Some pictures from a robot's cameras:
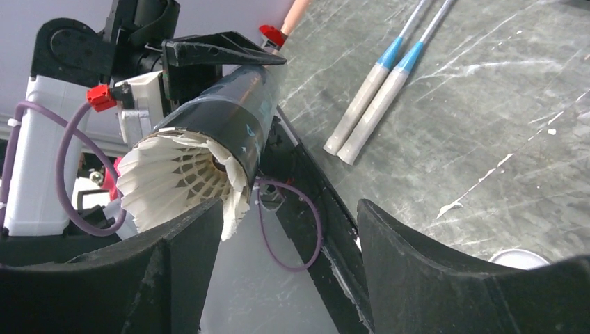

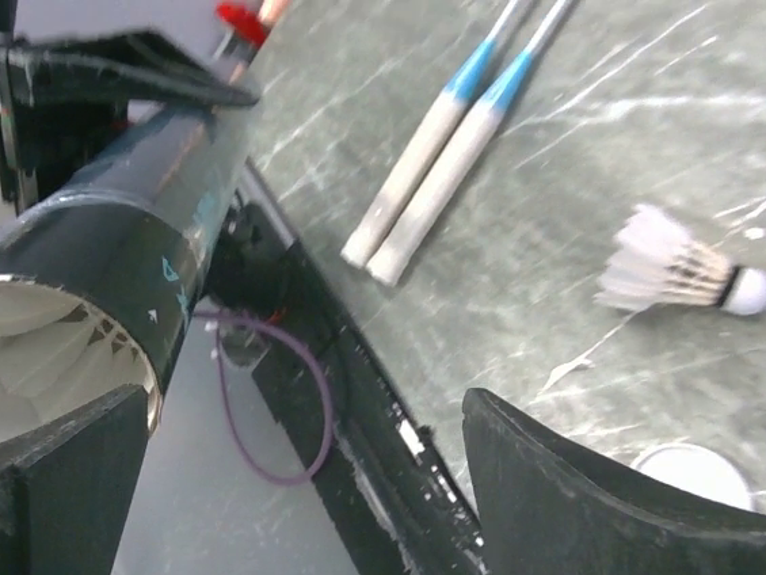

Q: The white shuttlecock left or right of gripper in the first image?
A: left
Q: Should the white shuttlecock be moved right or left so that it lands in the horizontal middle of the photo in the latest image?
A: left
